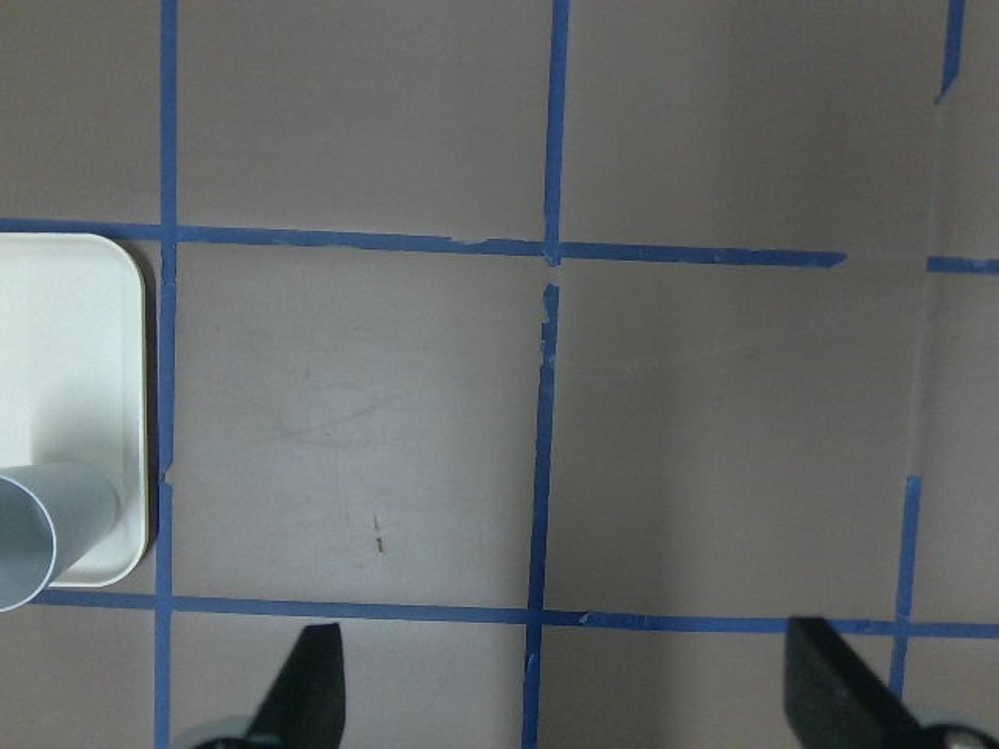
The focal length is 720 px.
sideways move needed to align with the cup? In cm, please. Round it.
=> It comes to 26 cm left.
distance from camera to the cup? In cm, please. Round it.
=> Its depth is about 39 cm.
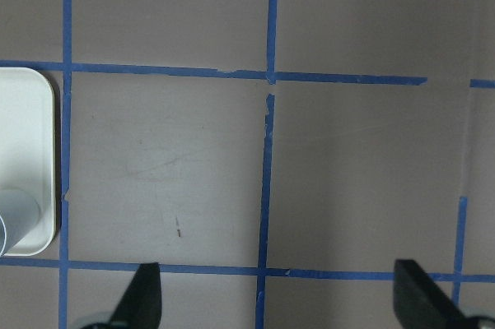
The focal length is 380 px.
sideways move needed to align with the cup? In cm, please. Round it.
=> It comes to 26 cm left.
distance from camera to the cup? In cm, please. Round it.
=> Its depth is about 40 cm.
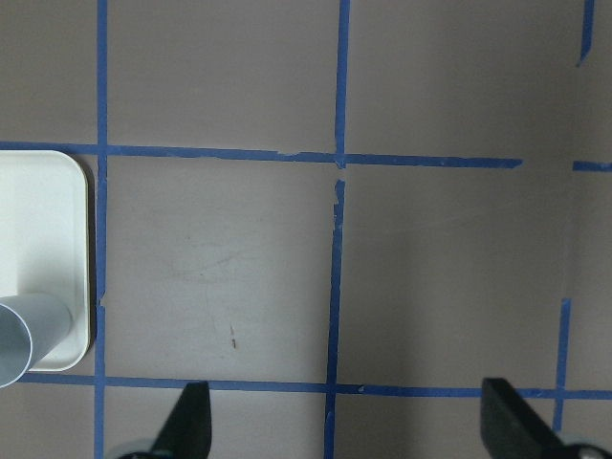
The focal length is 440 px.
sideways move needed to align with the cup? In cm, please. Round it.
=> It comes to 26 cm left.
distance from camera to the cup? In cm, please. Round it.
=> Its depth is about 39 cm.
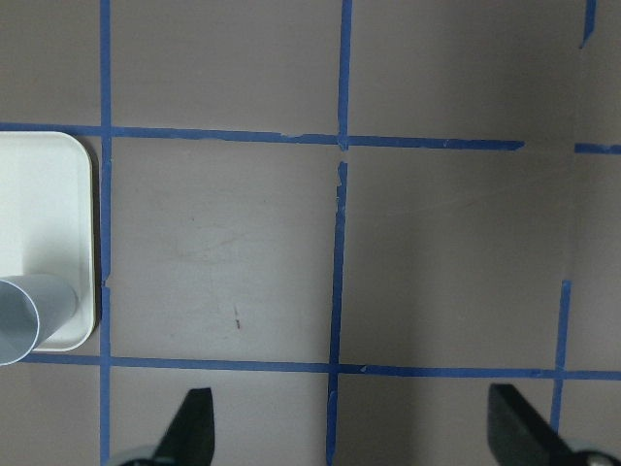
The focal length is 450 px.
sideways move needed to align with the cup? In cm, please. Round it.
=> It comes to 26 cm left.
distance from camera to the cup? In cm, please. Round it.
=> Its depth is about 40 cm.
